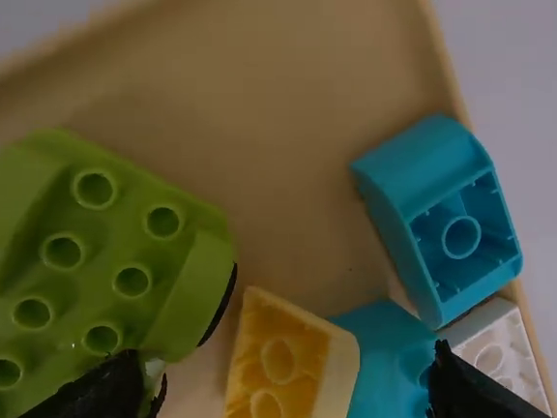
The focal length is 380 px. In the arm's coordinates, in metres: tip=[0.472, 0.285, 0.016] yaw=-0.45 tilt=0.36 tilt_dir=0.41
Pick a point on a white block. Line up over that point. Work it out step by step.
White block: at (501, 353)
Going straight down, the gripper lands at: (272, 349)
Error right in the picture ≈ 0.089 m
Error up in the picture ≈ -0.018 m
Picture right, in the arm's axes = (cos(yaw), sin(yaw)) = (cos(-0.45), sin(-0.45)) = (0.900, -0.435)
Picture up, in the arm's axes = (-sin(yaw), cos(yaw)) = (0.435, 0.900)
Move = error right * picture right + error up * picture up = 0.089 * (0.900, -0.435) + (-0.018) * (0.435, 0.900) = (0.072, -0.055) m
Target = tip + move = (0.472, 0.285) + (0.072, -0.055) = (0.544, 0.230) m
Length of the move = sqrt(0.072^2 + (-0.055)^2) = 0.091 m
Lined up already (within 0.02 m)? 0.091 >= 0.02, so no
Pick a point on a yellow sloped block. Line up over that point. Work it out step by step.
Yellow sloped block: at (288, 372)
Going straight down, the gripper lands at: (272, 349)
Error right in the picture ≈ 0.004 m
Error up in the picture ≈ -0.006 m
Picture right, in the arm's axes = (cos(yaw), sin(yaw)) = (cos(-0.45), sin(-0.45)) = (0.900, -0.435)
Picture up, in the arm's axes = (-sin(yaw), cos(yaw)) = (0.435, 0.900)
Move = error right * picture right + error up * picture up = 0.004 * (0.900, -0.435) + (-0.006) * (0.435, 0.900) = (0.001, -0.007) m
Target = tip + move = (0.472, 0.285) + (0.001, -0.007) = (0.473, 0.278) m
Length of the move = sqrt(0.001^2 + (-0.007)^2) = 0.007 m
Lined up already (within 0.02 m)? 0.007 < 0.02, so yes
